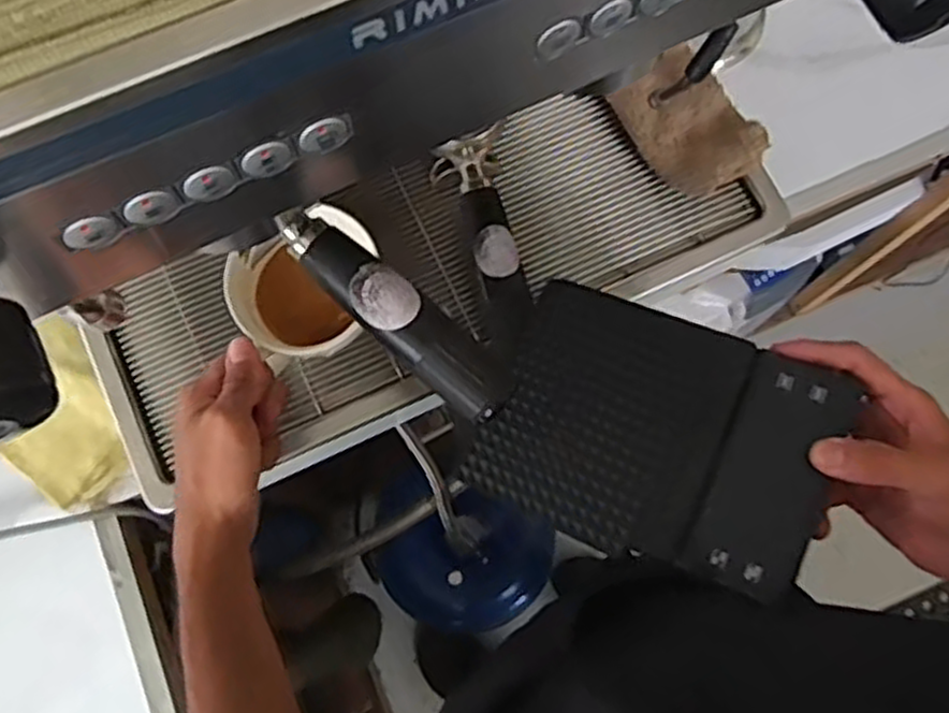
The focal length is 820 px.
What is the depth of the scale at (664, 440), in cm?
45.3
